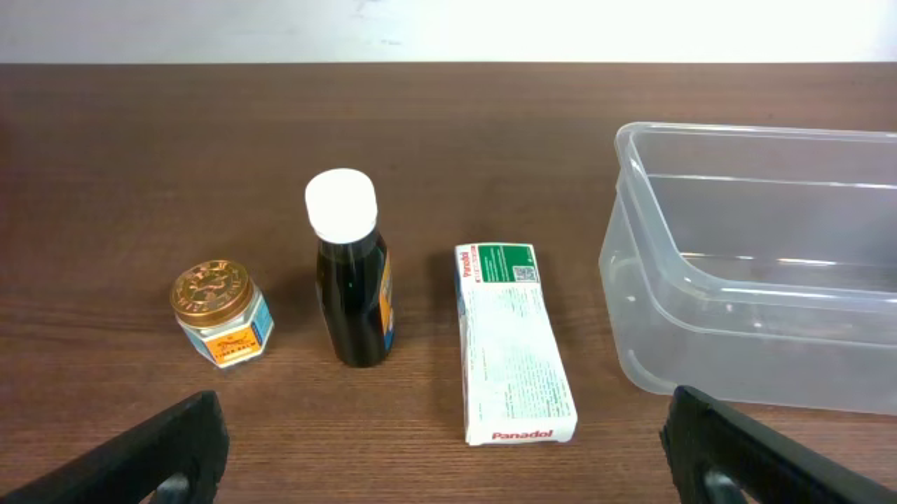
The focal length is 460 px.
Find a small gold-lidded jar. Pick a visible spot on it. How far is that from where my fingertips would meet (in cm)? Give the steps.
Where the fingertips would meet: pixel (446, 414), depth ~ 9.5 cm
Small gold-lidded jar: pixel (222, 314), depth ~ 22.9 cm
Forward = object depth - fingertip depth = 22.9 - 9.5 = 13.4 cm
Right of the fingertips ~ -11.5 cm
Down from the fingertips ~ -0.3 cm
Total distance = sqrt(forward**2 + right**2 + down**2) = sqrt(13.4**2 + (-11.5)**2 + (-0.3)**2) = 17.7 cm
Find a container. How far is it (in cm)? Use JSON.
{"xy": [749, 252], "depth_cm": 32.4}
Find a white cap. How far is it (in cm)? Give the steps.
Location: (341, 198)
Edge pixels: (307, 205), (376, 205)
Size in the image = 376 - 307 = 69 px
Actual size ~ 2.9 cm
Depth = focal length * actual size / size in the image = 460 * 2.9 / 69 = 19.3 cm
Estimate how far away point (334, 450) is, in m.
0.228
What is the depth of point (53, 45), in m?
0.555
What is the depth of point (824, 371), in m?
0.217
